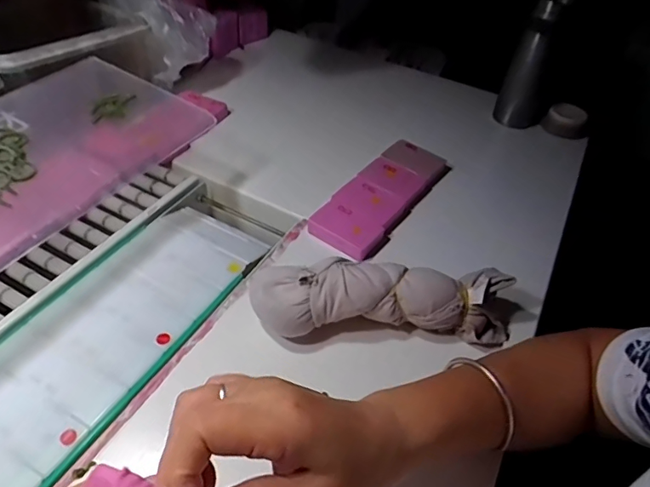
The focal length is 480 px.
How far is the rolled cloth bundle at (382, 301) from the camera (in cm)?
41.9
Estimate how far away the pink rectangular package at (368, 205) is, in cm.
55.1
